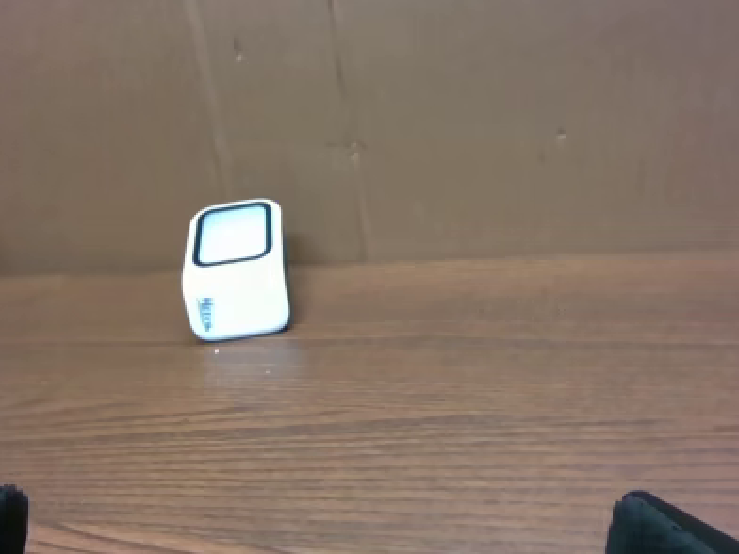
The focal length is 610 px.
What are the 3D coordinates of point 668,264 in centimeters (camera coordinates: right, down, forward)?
(26.3, -1.0, 56.4)

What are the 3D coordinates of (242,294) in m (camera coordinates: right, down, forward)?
(-0.110, 0.016, 0.518)

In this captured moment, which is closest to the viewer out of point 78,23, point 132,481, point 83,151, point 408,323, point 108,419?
point 132,481

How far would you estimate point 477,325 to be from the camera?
510 mm

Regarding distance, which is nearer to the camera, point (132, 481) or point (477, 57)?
point (132, 481)

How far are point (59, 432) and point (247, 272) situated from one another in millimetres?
194

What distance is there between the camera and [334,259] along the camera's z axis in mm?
671

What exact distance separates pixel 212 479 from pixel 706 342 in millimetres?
353

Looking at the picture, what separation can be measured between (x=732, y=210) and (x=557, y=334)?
0.221 m

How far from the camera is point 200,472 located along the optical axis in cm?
37.9

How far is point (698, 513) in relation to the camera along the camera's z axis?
0.312 m

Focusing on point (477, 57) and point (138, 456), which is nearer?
point (138, 456)

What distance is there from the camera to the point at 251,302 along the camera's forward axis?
520 millimetres

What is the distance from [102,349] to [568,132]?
0.467m

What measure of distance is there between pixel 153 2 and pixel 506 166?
377 mm

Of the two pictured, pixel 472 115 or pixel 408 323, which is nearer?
pixel 408 323

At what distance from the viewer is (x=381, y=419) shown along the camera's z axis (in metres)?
0.410

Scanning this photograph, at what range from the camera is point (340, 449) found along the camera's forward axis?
386 mm

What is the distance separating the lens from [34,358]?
54.6cm

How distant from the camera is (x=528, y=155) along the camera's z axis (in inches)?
22.89

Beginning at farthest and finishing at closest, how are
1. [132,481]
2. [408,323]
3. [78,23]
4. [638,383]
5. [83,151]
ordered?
[83,151] > [78,23] > [408,323] > [638,383] > [132,481]

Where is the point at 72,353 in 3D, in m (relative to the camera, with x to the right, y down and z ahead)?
(-0.278, 0.072, 0.549)

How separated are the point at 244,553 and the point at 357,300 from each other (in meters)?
0.294
